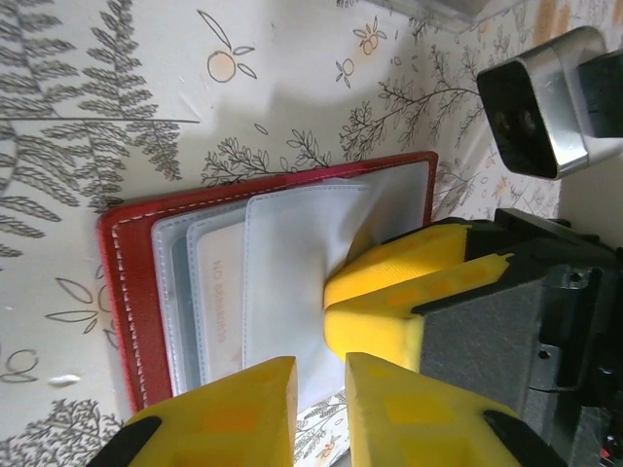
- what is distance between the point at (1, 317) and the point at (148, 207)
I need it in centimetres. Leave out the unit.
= 3.9
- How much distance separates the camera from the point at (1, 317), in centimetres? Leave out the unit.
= 8.2
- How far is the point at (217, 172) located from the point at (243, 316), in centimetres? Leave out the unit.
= 4.9
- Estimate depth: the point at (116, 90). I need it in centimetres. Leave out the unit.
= 8.6
